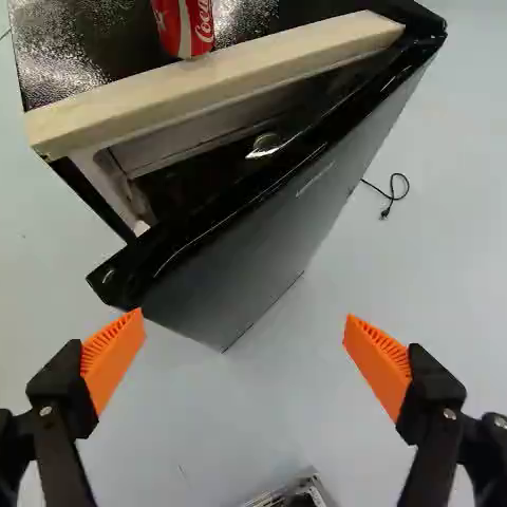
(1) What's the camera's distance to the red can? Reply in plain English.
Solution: Its depth is about 24.2 centimetres.
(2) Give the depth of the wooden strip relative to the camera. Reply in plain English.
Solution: Somewhere near 25.2 centimetres.
